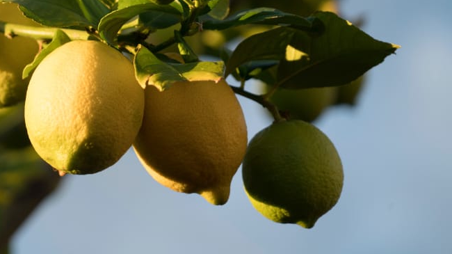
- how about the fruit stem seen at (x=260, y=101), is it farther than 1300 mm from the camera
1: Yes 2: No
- 2
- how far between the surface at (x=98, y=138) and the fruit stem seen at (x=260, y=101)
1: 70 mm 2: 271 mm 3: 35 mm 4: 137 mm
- 4
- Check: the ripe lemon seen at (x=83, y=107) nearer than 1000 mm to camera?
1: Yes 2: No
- 1
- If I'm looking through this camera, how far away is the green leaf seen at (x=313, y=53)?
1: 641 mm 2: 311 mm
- 1
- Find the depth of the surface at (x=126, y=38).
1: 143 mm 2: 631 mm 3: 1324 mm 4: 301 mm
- 2
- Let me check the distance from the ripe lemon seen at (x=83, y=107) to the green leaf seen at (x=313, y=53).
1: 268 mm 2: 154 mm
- 2
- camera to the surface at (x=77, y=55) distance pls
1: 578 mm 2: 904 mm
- 1
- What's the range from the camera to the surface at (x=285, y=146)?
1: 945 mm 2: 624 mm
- 2
